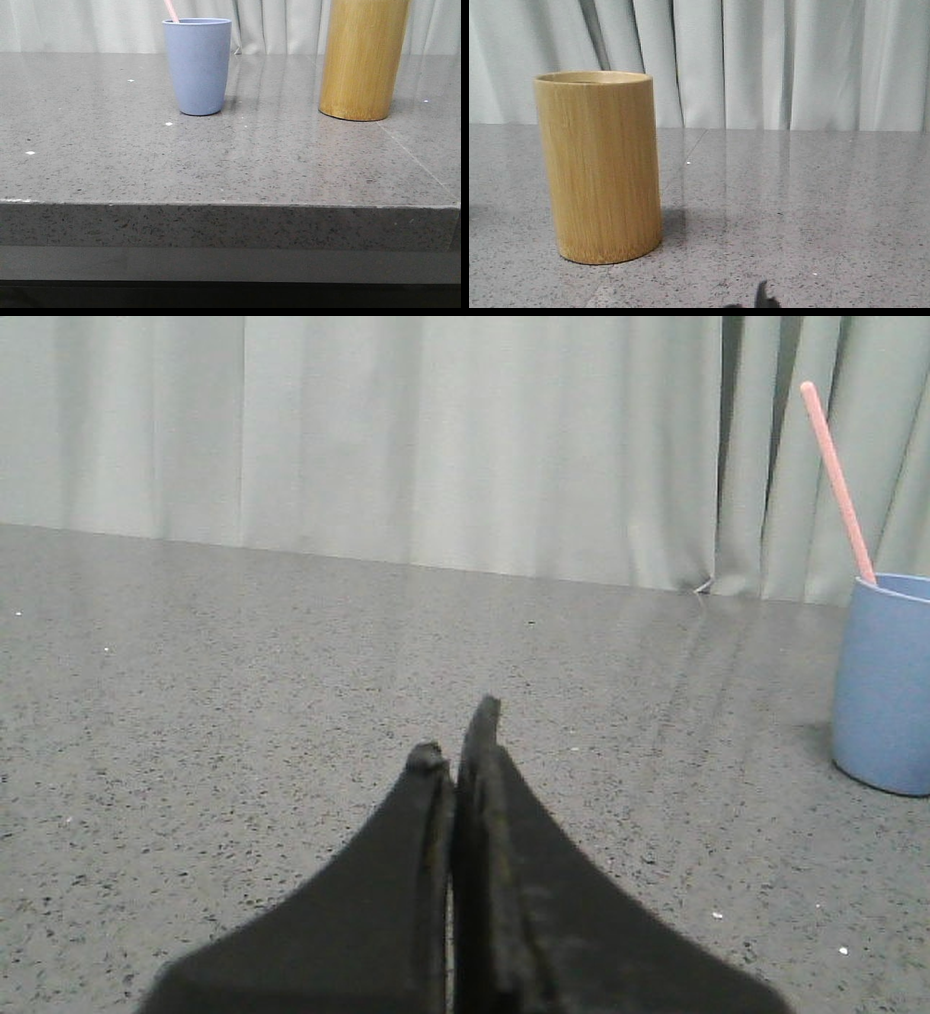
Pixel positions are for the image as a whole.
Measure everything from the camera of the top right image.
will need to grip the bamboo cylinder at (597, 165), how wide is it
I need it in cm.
7.7 cm or so.
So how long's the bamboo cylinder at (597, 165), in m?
I'd put the bamboo cylinder at (597, 165) at 0.150 m.
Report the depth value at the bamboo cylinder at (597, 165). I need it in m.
Somewhere near 0.311 m.
